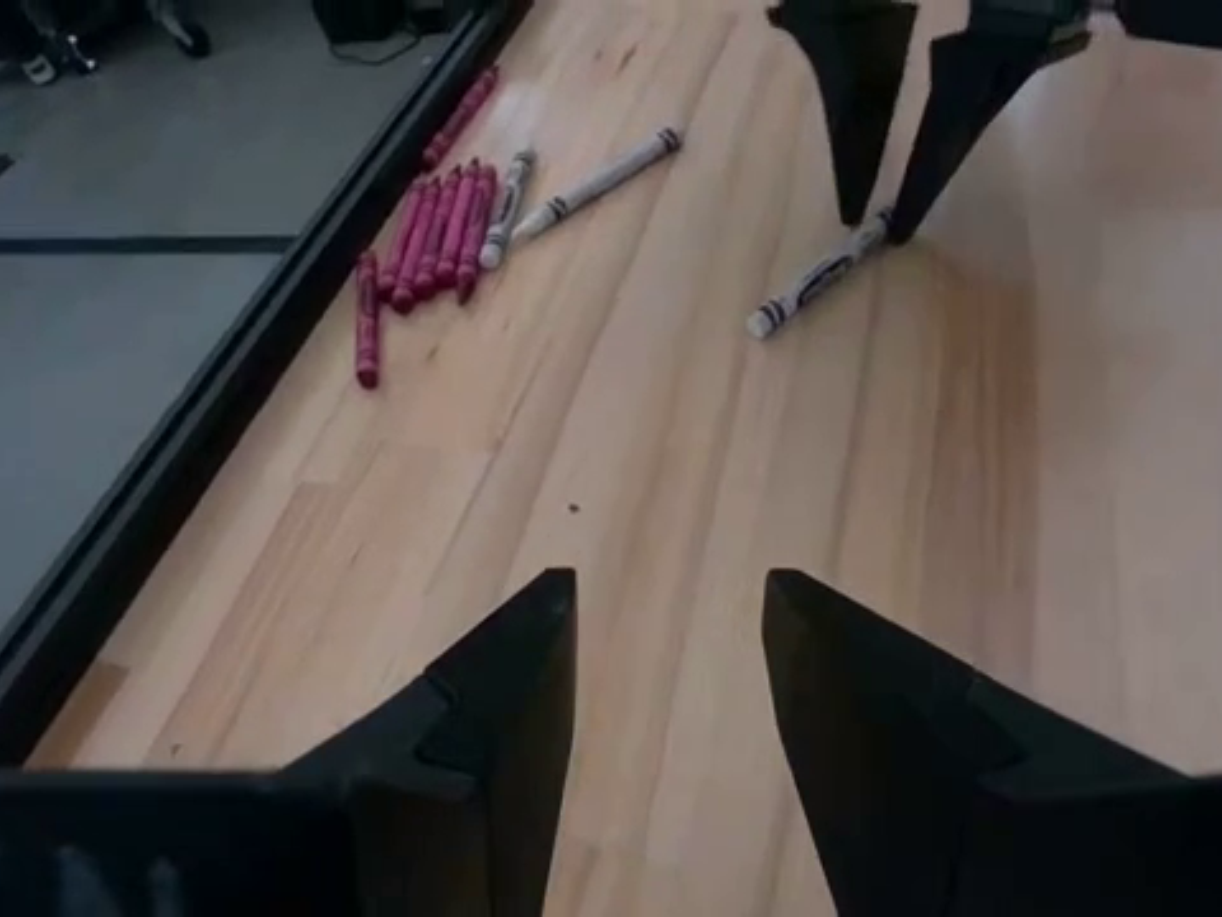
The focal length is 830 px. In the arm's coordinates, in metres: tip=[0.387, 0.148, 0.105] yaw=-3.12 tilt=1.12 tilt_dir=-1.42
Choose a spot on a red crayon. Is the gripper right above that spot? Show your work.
Red crayon: at (365, 263)
Spot straight below the gripper: (774, 862)
Offset right in the image ≈ -0.140 m
Offset up in the image ≈ 0.245 m
Image right, in the arm's axes = (cos(yaw), sin(yaw)) = (cos(-3.12), sin(-3.12)) = (-1.000, -0.022)
Image up, in the arm's axes = (-sin(yaw), cos(yaw)) = (0.022, -1.000)
Move = offset right * image right + offset up * image up = -0.140 * (-1.000, -0.022) + 0.245 * (0.022, -1.000) = (0.145, -0.242) m
New position = tip + move = (0.387, 0.148) + (0.145, -0.242) = (0.532, -0.094) m
Distance to move = sqrt(0.145^2 + (-0.242)^2) = 0.282 m
Lined up (within 0.02 m)? 0.282 >= 0.02, so no
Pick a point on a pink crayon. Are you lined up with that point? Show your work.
Pink crayon: at (484, 85)
Spot straight below the gripper: (774, 862)
Offset right in the image ≈ -0.098 m
Offset up in the image ≈ 0.388 m
Image right, in the arm's axes = (cos(yaw), sin(yaw)) = (cos(-3.12), sin(-3.12)) = (-1.000, -0.022)
Image up, in the arm's axes = (-sin(yaw), cos(yaw)) = (0.022, -1.000)
Move = offset right * image right + offset up * image up = -0.098 * (-1.000, -0.022) + 0.388 * (0.022, -1.000) = (0.107, -0.386) m
New position = tip + move = (0.387, 0.148) + (0.107, -0.386) = (0.494, -0.238) m
Distance to move = sqrt(0.107^2 + (-0.386)^2) = 0.401 m
Lined up (within 0.02 m)? 0.401 >= 0.02, so no
